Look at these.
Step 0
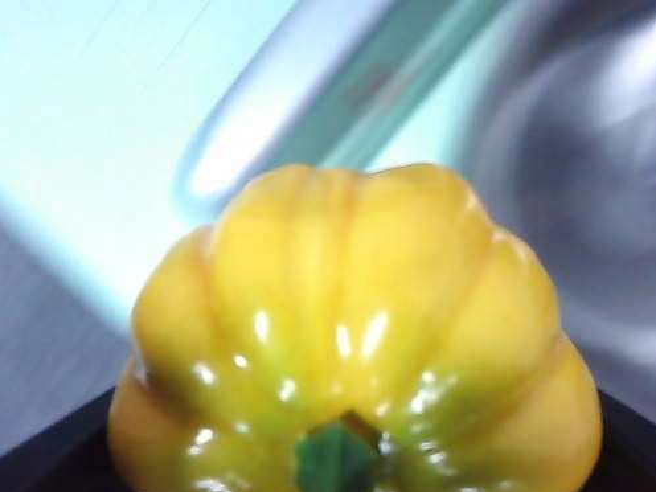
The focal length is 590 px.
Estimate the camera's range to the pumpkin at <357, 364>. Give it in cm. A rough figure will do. 8
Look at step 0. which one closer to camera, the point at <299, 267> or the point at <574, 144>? point at <299, 267>
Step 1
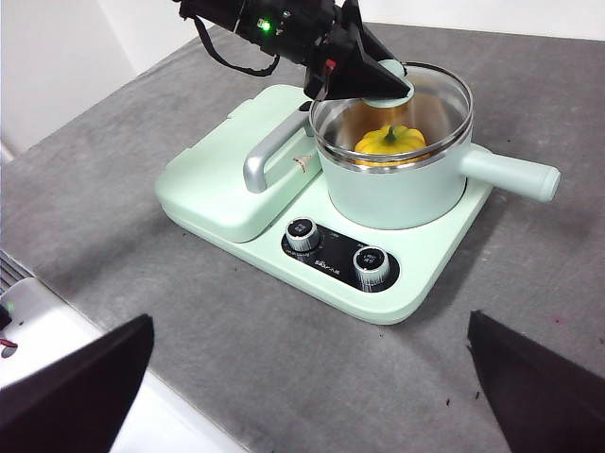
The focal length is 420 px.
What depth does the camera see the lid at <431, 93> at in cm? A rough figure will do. 45
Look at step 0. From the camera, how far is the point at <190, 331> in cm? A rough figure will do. 9
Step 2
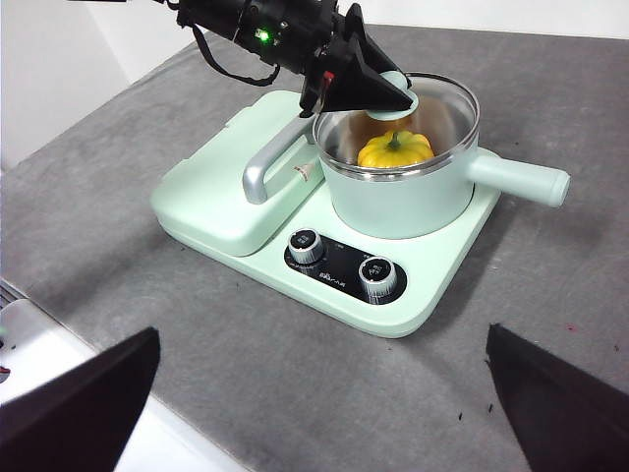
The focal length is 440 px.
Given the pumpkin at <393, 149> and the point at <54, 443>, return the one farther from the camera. pumpkin at <393, 149>
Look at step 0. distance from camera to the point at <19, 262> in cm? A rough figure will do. 32
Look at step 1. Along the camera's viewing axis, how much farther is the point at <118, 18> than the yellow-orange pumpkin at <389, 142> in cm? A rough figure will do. 97
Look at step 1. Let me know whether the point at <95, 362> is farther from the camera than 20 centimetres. no
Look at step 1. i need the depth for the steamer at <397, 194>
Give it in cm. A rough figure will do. 41
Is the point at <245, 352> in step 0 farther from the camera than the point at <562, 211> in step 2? no
